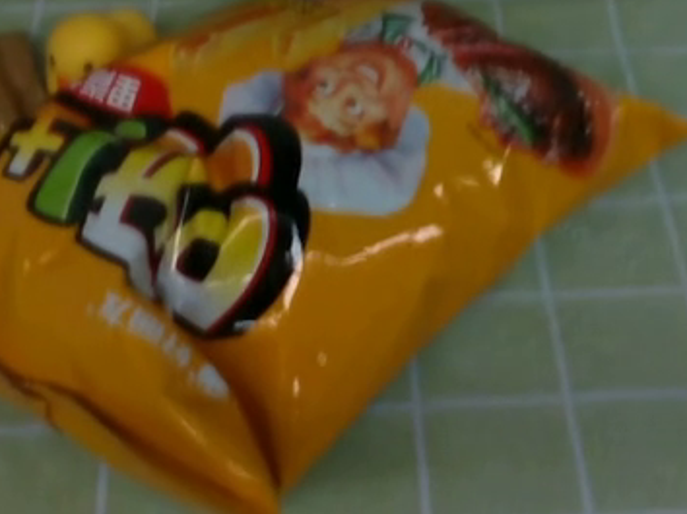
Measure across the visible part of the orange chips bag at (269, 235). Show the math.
Actual span ≈ 12.8 cm
Opposite edges: (113, 66), (397, 372)
Span in the image = √((397 − 113)² + (372 − 66)²) = 417 px
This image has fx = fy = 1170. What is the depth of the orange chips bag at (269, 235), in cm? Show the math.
Distance from the camera = focal length × actual span / span in the image = 1170 × 12.8 / 417 = 35.9 cm
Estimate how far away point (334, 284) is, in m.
0.335
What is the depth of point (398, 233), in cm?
34.6
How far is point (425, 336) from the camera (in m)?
0.359
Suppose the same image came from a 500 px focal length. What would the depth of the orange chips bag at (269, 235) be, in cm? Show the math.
Distance from the camera = focal length × actual span / span in the image = 500 × 12.8 / 417 = 15.3 cm
